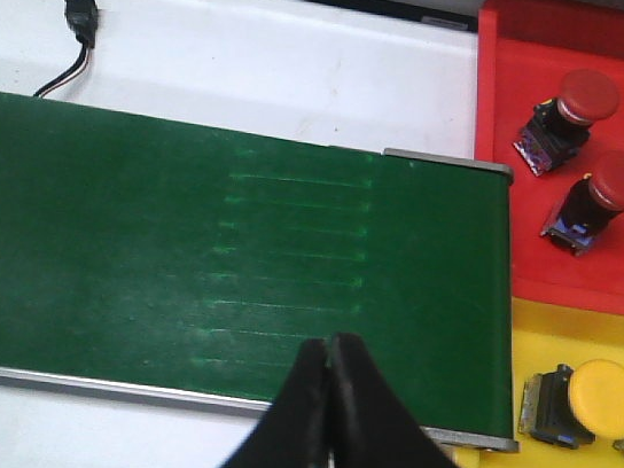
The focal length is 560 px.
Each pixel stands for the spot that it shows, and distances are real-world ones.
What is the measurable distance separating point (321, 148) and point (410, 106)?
134 millimetres

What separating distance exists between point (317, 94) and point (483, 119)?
0.125 metres

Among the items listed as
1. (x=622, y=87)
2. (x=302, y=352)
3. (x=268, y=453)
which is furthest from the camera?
(x=622, y=87)

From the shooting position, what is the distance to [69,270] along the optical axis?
0.951 ft

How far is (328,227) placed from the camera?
1.019 ft

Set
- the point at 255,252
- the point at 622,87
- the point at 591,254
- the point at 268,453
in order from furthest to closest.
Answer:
the point at 622,87 → the point at 591,254 → the point at 255,252 → the point at 268,453

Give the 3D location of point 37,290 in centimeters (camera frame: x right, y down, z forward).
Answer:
(-13.5, 2.8, 28.5)

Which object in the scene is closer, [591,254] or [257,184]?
[257,184]

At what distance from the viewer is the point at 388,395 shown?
88 millimetres

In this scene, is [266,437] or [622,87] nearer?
[266,437]

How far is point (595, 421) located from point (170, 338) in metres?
0.209

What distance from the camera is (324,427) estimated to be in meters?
0.083

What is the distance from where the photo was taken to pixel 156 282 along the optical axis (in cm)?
29.1

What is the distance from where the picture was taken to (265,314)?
11.38 inches

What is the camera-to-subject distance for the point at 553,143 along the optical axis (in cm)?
38.3

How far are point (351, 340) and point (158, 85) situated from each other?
0.356 m

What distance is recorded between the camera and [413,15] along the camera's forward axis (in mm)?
468

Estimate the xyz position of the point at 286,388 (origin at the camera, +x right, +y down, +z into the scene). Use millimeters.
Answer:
(-4, 25, 92)

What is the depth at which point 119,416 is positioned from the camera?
0.329 m

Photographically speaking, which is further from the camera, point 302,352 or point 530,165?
point 530,165

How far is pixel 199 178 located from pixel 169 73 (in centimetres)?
14.8

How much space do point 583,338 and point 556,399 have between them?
0.073 meters

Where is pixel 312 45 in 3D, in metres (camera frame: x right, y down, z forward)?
(0.001, -0.150, 0.448)
